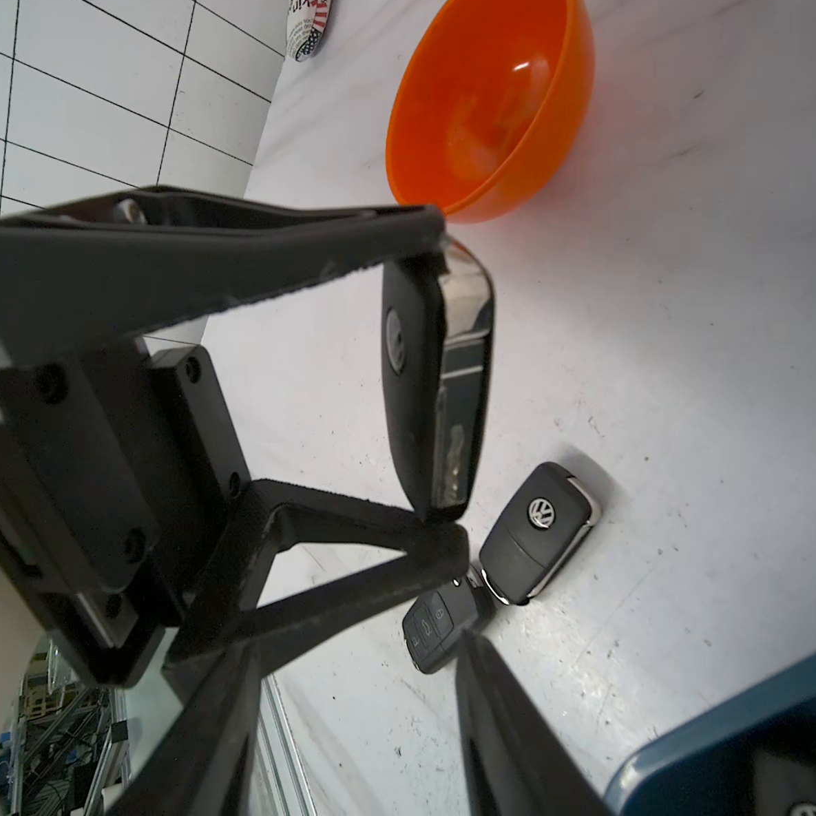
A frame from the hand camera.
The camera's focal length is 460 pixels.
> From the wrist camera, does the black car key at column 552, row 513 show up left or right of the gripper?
To reach the black car key at column 552, row 513, the hand has to go right.
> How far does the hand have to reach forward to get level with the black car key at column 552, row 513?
Measured along the approach axis, the fingertips are short of the black car key at column 552, row 513 by 10.3 centimeters.
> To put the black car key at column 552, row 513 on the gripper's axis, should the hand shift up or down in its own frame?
To aim directly at the black car key at column 552, row 513, the end effector must shift, in its own frame, down.
